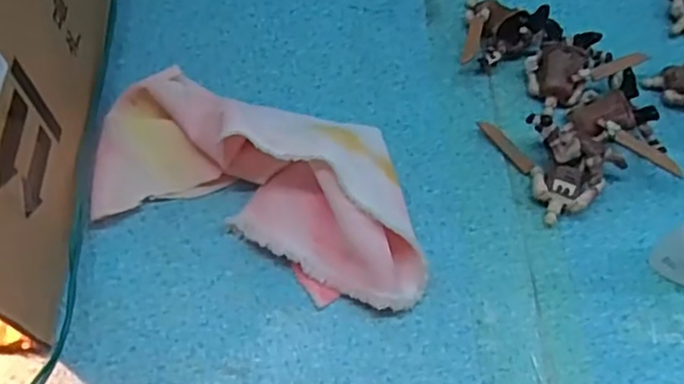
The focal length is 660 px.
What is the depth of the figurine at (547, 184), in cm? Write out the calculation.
Endpoints: (479, 121), (551, 226)
True size: about 7.9 cm
Size in the image = sqrt((551 - 479)^2 + (226 - 121)^2) = 127 px
Distance from the camera = focal length * true size / size in the image = 660 * 7.9 / 127 = 41.1 cm
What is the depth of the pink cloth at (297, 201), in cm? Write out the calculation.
Endpoints: (95, 158), (425, 262)
True size: about 20.0 cm
Size in the image = sqrt((425 - 95)^2 + (262 - 158)^2) = 346 px
Distance from the camera = focal length * true size / size in the image = 660 * 20.0 / 346 = 38.2 cm
